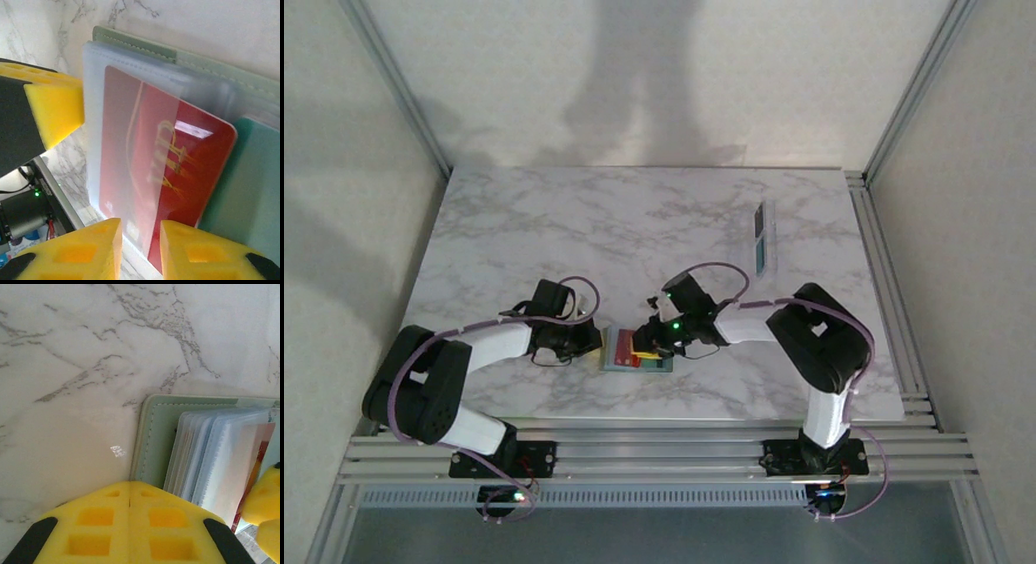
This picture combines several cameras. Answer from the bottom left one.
The camera is separated from the open card holder at column 159, row 441 by 0.09 m.
Aligning the claw with the open card holder at column 159, row 441 in the gripper's own frame takes 0.01 m to the right and 0.02 m up.
